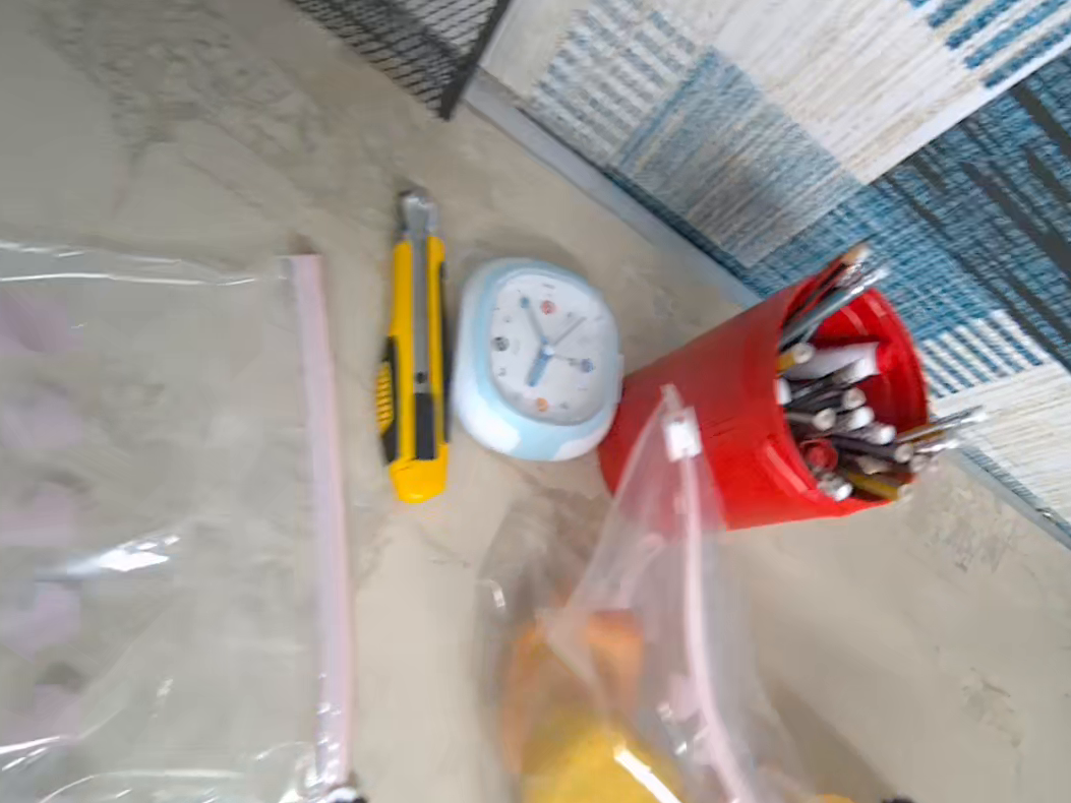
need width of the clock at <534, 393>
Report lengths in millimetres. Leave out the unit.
94
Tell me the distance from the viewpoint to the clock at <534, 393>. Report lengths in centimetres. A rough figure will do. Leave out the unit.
37
